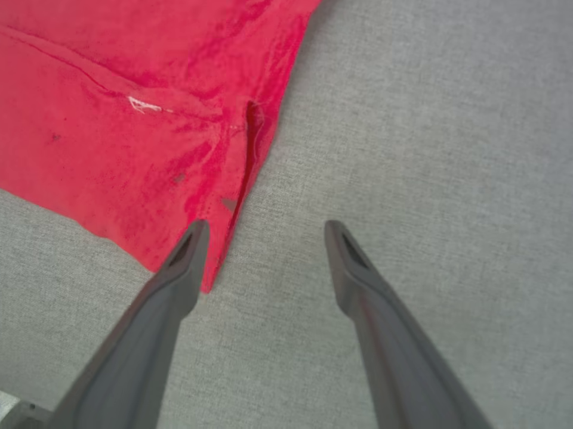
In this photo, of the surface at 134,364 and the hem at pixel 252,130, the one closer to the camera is the surface at 134,364.
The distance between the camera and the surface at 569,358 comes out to 17 centimetres.
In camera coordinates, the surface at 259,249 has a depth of 16 centimetres.
